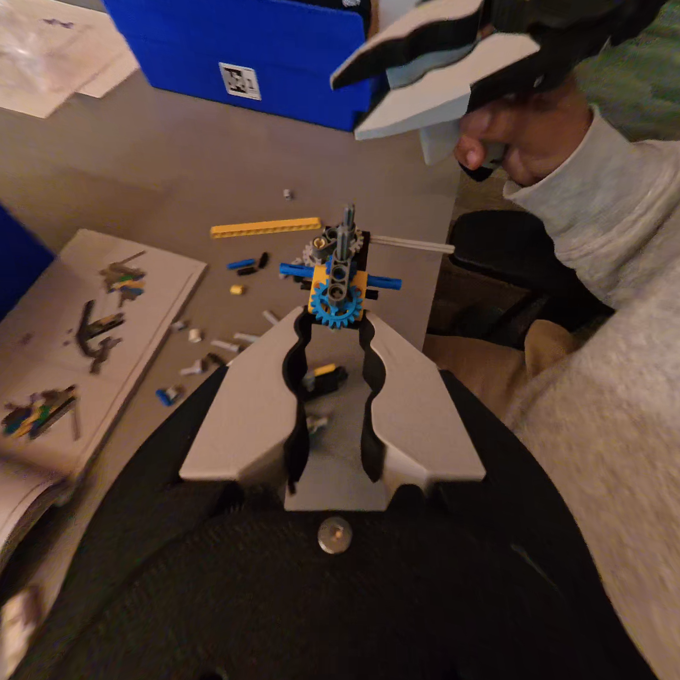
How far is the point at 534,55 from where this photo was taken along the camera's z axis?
0.149 metres

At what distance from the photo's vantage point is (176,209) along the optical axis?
284 millimetres

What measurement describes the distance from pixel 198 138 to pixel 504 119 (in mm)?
317

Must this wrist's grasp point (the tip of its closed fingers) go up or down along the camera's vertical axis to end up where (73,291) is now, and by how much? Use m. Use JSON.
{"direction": "up", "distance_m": 0.026}

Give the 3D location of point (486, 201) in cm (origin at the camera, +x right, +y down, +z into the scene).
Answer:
(67.0, -63.6, 130.8)

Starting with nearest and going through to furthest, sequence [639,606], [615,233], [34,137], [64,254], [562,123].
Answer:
[639,606]
[562,123]
[615,233]
[64,254]
[34,137]

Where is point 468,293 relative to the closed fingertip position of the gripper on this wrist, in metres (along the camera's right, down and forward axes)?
(0.495, -0.164, 0.950)

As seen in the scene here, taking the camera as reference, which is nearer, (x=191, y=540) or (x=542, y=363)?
(x=191, y=540)

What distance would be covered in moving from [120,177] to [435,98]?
31.6 centimetres

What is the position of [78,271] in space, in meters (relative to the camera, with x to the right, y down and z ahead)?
(-0.227, -0.060, 0.247)

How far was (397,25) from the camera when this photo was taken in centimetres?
17.4

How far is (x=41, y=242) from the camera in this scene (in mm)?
262

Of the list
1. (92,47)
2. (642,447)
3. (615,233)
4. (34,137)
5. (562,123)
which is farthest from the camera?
(92,47)

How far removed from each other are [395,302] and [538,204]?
0.142 m

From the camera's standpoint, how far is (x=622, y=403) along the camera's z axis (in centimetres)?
16.3

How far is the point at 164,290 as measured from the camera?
0.244 meters

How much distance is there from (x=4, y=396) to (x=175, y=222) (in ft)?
0.618

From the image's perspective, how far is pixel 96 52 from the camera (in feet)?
1.253

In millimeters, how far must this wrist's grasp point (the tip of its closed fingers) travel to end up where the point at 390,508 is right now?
107

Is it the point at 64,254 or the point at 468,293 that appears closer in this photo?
the point at 64,254

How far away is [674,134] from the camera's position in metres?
1.547

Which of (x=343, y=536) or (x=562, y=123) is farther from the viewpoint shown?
(x=562, y=123)

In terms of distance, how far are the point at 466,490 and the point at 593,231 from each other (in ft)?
0.924

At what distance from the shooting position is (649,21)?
169 millimetres

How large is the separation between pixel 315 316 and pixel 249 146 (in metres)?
0.302

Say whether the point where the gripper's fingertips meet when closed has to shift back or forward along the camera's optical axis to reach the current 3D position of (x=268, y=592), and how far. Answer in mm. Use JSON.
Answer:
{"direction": "back", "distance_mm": 109}

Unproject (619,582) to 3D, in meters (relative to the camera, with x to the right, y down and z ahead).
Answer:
(0.127, 0.110, 0.129)
